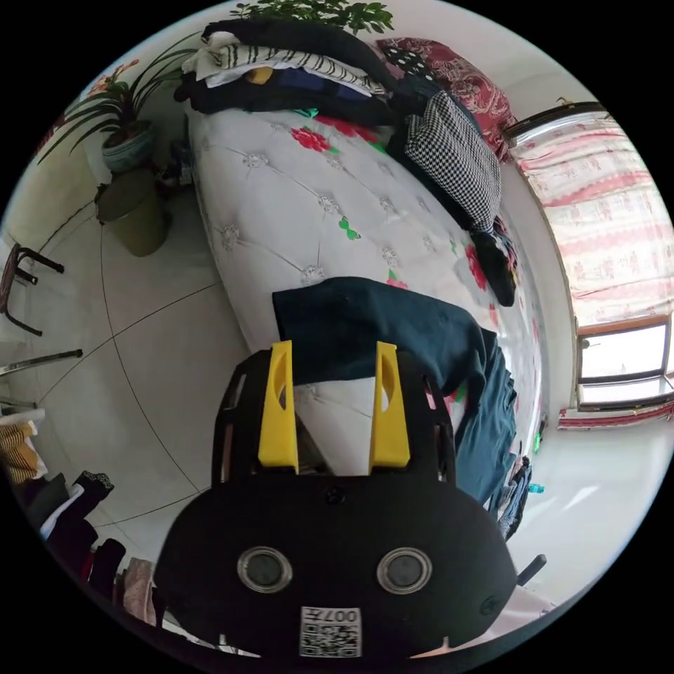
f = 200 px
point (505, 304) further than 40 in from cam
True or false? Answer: false
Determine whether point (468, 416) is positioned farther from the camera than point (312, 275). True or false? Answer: true
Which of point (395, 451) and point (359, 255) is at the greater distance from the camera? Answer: point (359, 255)
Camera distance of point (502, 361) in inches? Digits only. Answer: 18.6
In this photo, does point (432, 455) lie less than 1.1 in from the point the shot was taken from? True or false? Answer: false
